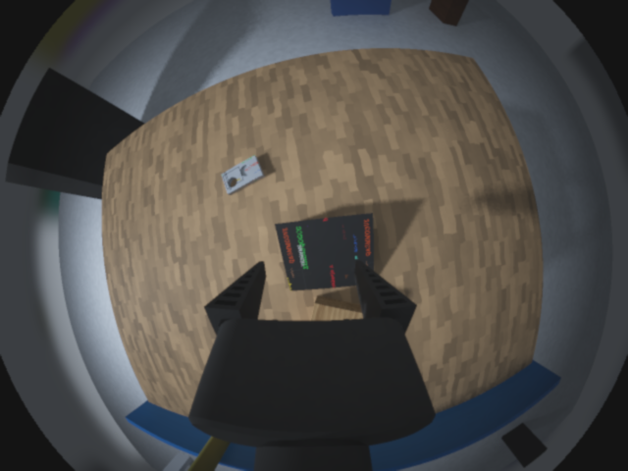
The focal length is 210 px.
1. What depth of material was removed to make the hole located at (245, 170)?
3 mm
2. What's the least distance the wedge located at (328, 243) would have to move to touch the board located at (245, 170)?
84 mm
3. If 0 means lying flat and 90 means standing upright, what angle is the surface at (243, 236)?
0 degrees
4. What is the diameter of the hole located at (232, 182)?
17 mm
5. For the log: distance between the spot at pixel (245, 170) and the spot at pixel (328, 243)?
173 mm
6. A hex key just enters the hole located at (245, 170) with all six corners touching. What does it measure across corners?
19 mm
